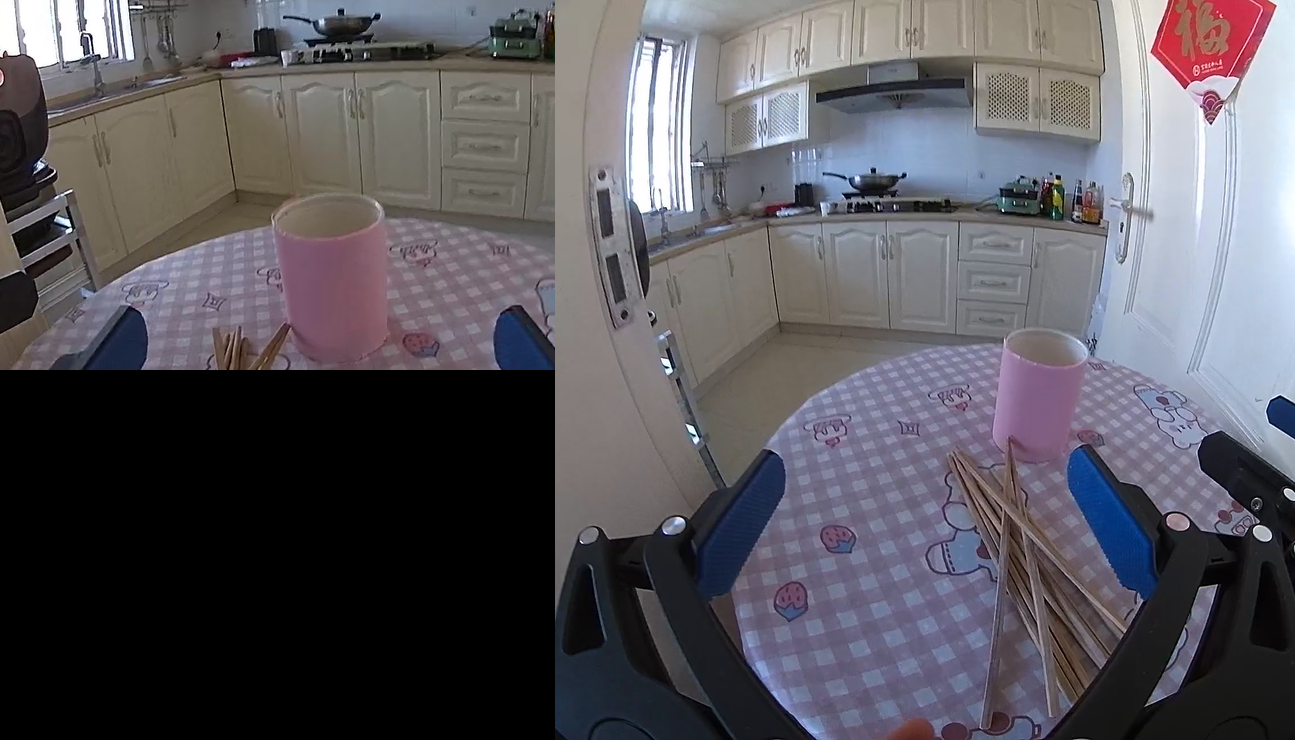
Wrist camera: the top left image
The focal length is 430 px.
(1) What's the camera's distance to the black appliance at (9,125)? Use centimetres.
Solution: 72.4
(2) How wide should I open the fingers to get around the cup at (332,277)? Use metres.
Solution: 0.076
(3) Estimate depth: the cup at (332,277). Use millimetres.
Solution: 280
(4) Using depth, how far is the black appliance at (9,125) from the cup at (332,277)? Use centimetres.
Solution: 82.0
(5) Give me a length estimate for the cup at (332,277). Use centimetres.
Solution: 13.2
